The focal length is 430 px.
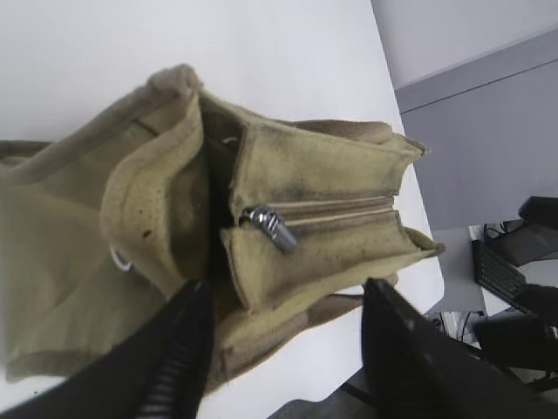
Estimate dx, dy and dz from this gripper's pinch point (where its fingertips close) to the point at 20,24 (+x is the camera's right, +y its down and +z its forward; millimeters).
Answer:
(-153, -132, 129)

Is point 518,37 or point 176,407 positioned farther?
point 518,37

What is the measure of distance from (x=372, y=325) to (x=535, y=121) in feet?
3.056

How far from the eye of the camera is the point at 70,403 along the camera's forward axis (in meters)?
0.064

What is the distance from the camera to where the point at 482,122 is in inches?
36.85

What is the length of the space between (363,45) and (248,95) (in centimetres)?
27.0

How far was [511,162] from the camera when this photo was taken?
36.75 inches

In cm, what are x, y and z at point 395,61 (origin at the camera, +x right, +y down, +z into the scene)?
(19.1, -22.7, 72.1)

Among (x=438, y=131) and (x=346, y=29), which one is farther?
(x=438, y=131)

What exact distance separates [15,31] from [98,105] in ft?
0.192

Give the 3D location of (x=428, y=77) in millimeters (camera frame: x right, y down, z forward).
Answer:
(240, -196, 702)

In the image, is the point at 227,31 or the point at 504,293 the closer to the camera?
the point at 227,31

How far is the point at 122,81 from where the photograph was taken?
290 millimetres

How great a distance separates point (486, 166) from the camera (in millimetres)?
966

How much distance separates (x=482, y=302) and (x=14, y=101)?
119.4cm

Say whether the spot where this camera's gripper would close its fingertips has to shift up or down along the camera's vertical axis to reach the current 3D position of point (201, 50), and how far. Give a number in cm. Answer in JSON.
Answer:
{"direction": "up", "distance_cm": 14.9}

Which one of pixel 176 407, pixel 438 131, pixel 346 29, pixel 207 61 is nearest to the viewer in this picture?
pixel 176 407

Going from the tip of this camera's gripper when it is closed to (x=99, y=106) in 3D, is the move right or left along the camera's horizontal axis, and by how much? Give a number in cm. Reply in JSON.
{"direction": "left", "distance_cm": 12.0}

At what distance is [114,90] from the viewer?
0.286 metres

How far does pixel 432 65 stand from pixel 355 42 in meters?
0.192

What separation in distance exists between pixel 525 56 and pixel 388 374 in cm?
92.7

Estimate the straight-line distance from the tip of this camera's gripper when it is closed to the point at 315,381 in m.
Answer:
0.313

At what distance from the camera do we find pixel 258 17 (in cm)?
40.2

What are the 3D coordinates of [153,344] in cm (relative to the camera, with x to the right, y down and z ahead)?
(-2.5, 2.8, 8.3)

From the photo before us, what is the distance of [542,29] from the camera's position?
1.908 ft

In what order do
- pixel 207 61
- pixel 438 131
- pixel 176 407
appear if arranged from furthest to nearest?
pixel 438 131 > pixel 207 61 > pixel 176 407

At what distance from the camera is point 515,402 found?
0.211ft
